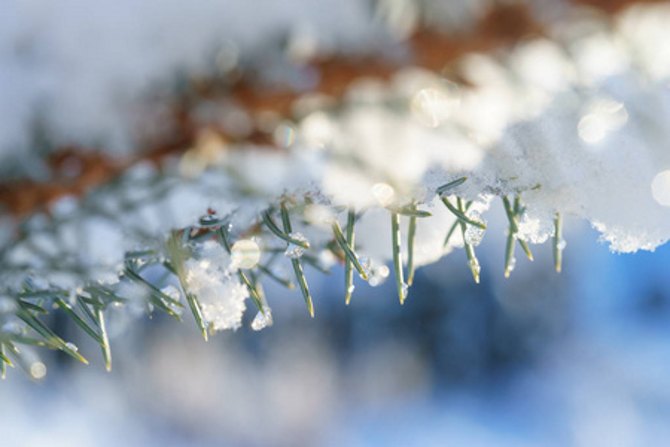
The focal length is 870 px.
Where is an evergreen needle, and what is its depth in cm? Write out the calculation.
Position in the image: (182, 280)
Edge pixels: (173, 233), (206, 340)
Size in the image = √((206 − 173)² + (340 − 233)²) = 112 px
Real size ≈ 1.9 cm
Depth = focal length × real size / size in the image = 870 × 1.9 / 112 = 14.8 cm
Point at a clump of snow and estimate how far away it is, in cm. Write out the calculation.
Position in the image: (216, 286)
Edge pixels: (201, 246), (231, 328)
Size in the image = √((231 − 201)² + (328 − 246)²) = 87 px
Real size ≈ 1.6 cm
Depth = focal length × real size / size in the image = 870 × 1.6 / 87 = 16.0 cm
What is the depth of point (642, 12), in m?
0.110
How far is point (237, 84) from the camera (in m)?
0.115
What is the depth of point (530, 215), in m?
0.152
